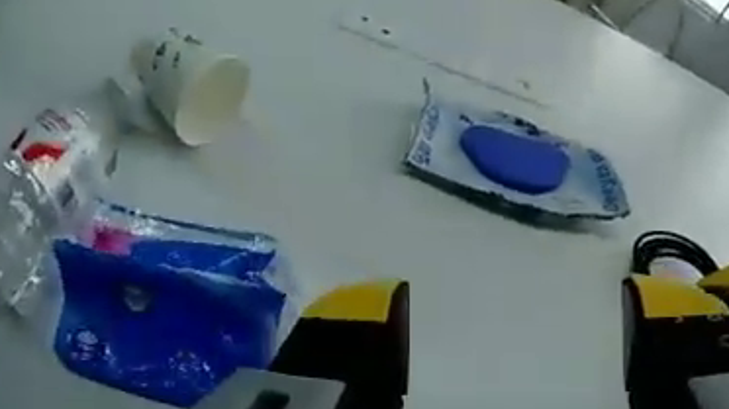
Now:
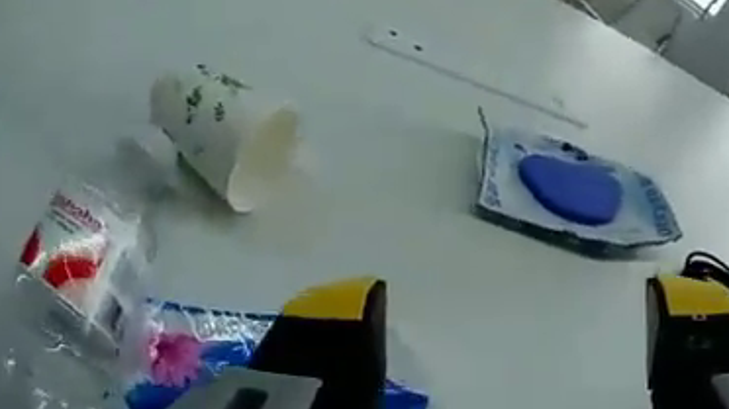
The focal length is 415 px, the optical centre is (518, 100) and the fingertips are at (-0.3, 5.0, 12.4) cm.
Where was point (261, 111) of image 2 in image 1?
[208, 59]
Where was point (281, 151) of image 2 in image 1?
[232, 103]
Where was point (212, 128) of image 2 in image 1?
[169, 72]
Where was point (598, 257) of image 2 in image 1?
[534, 224]
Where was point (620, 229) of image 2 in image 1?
[560, 199]
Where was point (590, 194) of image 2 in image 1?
[534, 164]
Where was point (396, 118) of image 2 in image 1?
[349, 88]
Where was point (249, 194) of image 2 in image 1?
[198, 132]
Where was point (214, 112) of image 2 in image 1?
[172, 60]
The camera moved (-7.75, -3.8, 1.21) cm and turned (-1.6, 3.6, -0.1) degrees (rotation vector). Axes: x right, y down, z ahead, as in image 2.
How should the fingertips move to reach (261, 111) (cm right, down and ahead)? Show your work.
Match in image 1: (208, 59)
Lens distortion: too large to triangulate
Estimated depth ≈ 18.4 cm
Right of the camera ≈ -13.2 cm
Down from the camera ≈ 0.6 cm
Offset = (right, down, depth) − fingertips = (-13.2, 0.6, 18.4) − (-0.3, 5.0, 12.4) = (-12.9, -4.4, 6.0) cm
Would closing now pinch that exact spot? no
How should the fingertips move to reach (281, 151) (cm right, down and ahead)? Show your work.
Match in image 1: (232, 103)
Lens distortion: too large to triangulate
Estimated depth ≈ 21.3 cm
Right of the camera ≈ -13.9 cm
Down from the camera ≈ 3.0 cm
Offset = (right, down, depth) − fingertips = (-13.9, 3.0, 21.3) − (-0.3, 5.0, 12.4) = (-13.6, -2.0, 8.9) cm
Would closing now pinch that exact spot? no
